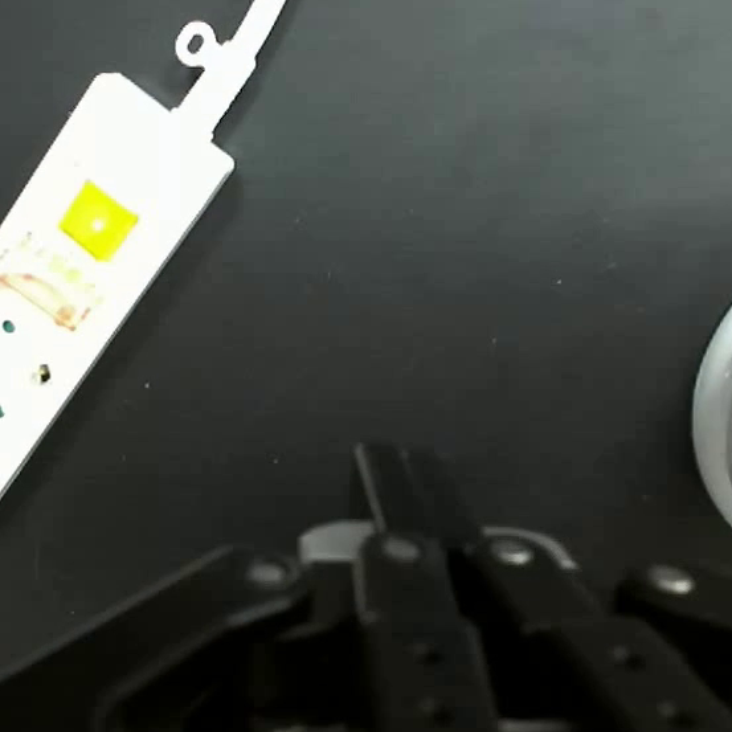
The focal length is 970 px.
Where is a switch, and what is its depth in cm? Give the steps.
Pixel: (99, 221)
Opposite edges: (71, 204), (122, 241)
Size in pixels = sqrt((122 - 71)**2 + (241 - 204)**2) = 63 px
Real size ~ 2.0 cm
Depth = focal length * real size / size in pixels = 970 * 2.0 / 63 = 30.8 cm
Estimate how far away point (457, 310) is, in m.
0.35
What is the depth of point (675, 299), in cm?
33.9
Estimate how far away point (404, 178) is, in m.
0.34
